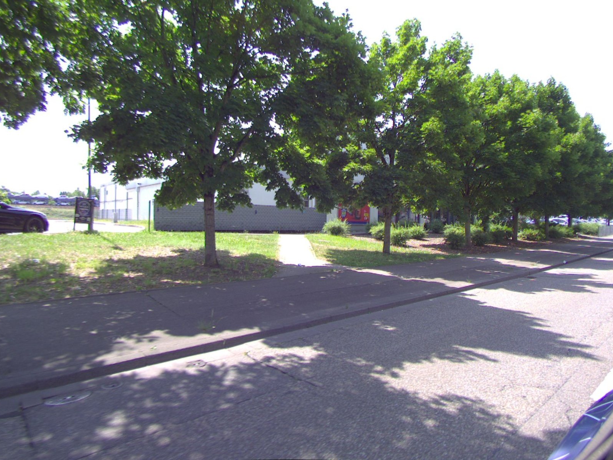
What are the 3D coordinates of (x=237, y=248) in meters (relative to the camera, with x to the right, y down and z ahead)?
(-2.49, 0.64, 13.52)

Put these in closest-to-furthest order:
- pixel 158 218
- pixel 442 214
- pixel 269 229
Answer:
pixel 158 218 → pixel 269 229 → pixel 442 214

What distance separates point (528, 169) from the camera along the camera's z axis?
17.8m

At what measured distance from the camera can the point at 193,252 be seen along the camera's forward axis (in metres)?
12.1

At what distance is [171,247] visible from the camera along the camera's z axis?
12601 mm

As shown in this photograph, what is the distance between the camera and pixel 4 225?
1177 centimetres

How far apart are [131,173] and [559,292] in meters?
11.7

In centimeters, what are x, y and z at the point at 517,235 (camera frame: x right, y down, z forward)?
(1744, 44, 3233)

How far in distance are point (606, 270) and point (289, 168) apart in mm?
12124

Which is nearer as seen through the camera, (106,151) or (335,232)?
(106,151)

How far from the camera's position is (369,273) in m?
10.5

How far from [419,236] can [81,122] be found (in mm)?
21208

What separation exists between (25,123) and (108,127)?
10.3ft

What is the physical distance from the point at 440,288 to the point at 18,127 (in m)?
10.7

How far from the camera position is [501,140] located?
1825 centimetres

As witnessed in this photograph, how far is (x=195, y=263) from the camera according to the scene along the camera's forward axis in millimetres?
10186

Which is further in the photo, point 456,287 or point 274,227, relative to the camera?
point 274,227

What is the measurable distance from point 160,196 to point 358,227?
18.7 meters

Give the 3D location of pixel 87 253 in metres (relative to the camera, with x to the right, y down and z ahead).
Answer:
(-5.98, 0.61, 10.15)

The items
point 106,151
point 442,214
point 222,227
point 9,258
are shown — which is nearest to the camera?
point 106,151

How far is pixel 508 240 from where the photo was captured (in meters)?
26.6

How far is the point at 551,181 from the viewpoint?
80.7 feet

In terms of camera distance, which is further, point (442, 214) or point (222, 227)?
point (442, 214)
